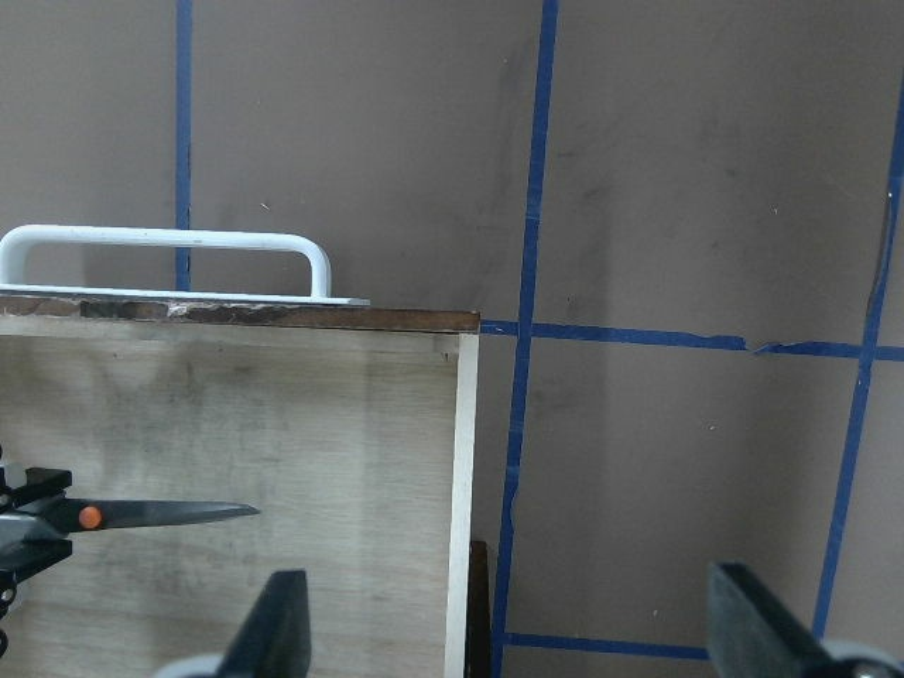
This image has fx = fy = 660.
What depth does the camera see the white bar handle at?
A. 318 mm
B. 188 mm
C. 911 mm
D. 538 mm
A
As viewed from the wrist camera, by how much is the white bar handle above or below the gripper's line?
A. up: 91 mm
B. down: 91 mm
A
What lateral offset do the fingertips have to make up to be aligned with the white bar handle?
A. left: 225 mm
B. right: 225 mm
A
